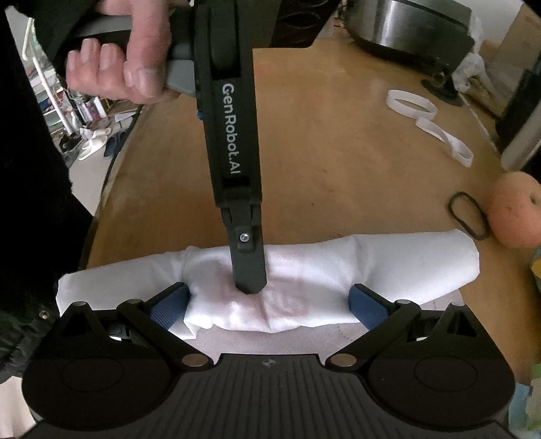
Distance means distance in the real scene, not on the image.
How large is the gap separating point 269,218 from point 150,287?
0.089m

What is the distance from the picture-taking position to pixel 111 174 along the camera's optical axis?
199 millimetres

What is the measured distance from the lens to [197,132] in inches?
8.64

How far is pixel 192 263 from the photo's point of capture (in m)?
0.123

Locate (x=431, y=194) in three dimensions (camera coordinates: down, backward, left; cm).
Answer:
(-3.3, -17.1, -13.2)

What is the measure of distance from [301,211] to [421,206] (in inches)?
3.76

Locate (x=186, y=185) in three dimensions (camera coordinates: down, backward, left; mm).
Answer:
(-38, -184, 65)

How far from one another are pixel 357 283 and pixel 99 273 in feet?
0.460

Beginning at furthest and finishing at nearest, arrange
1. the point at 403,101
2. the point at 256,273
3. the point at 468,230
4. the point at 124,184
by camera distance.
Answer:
the point at 403,101
the point at 124,184
the point at 468,230
the point at 256,273

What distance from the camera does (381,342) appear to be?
0.204 feet

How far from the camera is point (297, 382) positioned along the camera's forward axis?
0.163ft

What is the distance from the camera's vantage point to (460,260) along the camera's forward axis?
0.112m

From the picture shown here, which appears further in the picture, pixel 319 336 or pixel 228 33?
pixel 319 336

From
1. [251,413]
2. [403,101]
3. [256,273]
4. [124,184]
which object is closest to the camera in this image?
[251,413]

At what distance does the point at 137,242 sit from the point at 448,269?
7.89 inches

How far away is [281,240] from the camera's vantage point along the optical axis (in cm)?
15.9

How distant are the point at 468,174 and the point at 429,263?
0.477 feet

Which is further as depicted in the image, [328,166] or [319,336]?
[328,166]

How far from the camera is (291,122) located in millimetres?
222

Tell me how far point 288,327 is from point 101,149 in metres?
1.986

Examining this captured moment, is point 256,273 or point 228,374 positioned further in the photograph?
point 256,273

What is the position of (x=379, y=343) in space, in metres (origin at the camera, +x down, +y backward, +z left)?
(0.031, -0.062, -0.032)

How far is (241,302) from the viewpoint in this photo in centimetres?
11.7
